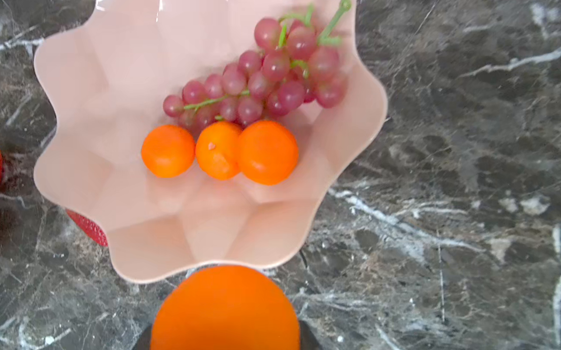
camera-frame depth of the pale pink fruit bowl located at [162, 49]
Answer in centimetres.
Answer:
It's roughly 25.0 cm from the lens.
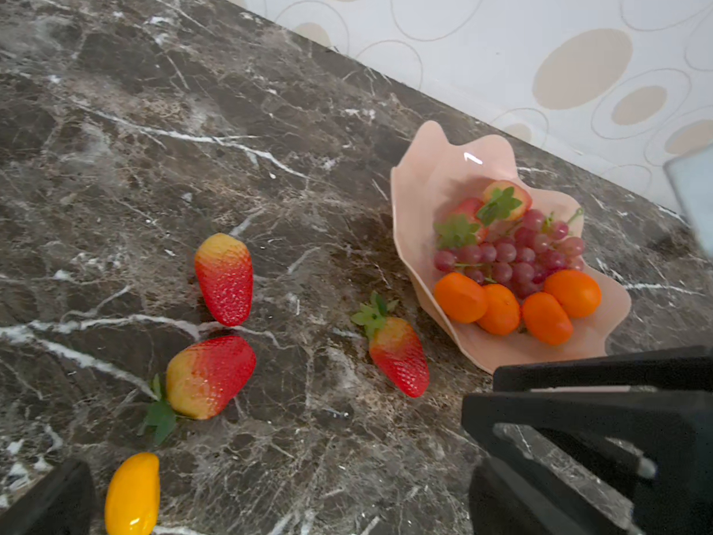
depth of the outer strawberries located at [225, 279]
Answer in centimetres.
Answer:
It's roughly 24.5 cm from the lens.
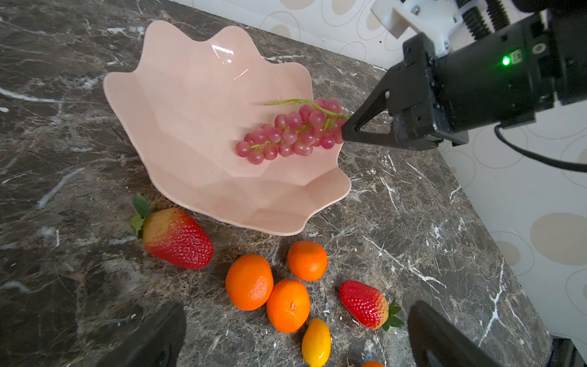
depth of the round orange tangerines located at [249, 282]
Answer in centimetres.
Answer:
It's roughly 19.9 cm from the lens.
